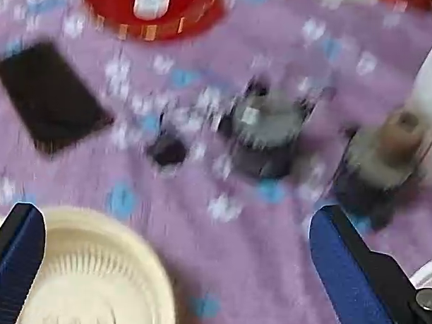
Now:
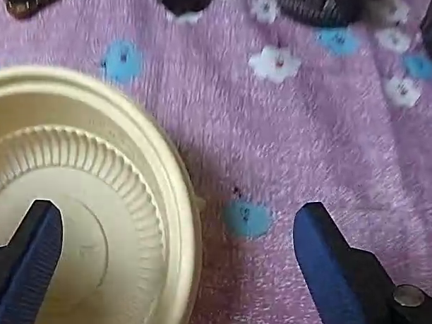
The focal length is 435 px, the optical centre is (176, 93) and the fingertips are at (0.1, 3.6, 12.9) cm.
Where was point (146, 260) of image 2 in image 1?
out of view
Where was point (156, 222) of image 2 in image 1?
[146, 305]
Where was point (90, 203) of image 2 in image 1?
[102, 294]
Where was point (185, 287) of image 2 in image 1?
out of view
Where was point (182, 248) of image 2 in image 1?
[164, 318]
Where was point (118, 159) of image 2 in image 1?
[123, 268]
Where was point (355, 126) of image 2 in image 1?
[276, 250]
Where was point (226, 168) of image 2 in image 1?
[191, 274]
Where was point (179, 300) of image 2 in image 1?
out of view
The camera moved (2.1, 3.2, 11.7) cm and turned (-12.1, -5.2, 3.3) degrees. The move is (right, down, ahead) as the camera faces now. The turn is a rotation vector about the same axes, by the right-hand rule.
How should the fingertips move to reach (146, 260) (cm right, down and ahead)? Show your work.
Match in image 1: out of view, so can't triangulate
Depth by eye ≈ 17.4 cm
Right of the camera ≈ -1.3 cm
Down from the camera ≈ 7.1 cm
Offset = (right, down, depth) - fingertips = (-1.3, 7.1, 17.4) - (0.1, 3.6, 12.9) = (-1.4, 3.5, 4.5) cm
Between the fingers? no
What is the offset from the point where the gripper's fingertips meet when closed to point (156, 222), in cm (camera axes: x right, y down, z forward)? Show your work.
Match in image 1: (146, 305)
Lens distortion: significant, but it mostly cancels in the depth
Corrected for the turn = (146, 305) rotated by (12.1, 5.2, -3.3) degrees = (195, 201)
Shift in x = 195 - 156 = 39 px
Pixels from centre = 195 - 176 = 19 px
Depth = (focal length · move right - pixels from centre · move ahead) / shift = (435 · 2.1 - 19 · 11.7) / 39 = (913.5 - 222.3) / 39 = 691.2 / 39 = 17.7 cm
Right of the camera ≈ -0.8 cm
Down from the camera ≈ 5.4 cm
Offset = (right, down, depth) - fingertips = (-0.8, 5.4, 17.7) - (0.1, 3.6, 12.9) = (-0.9, 1.8, 4.8) cm
Between the fingers? no
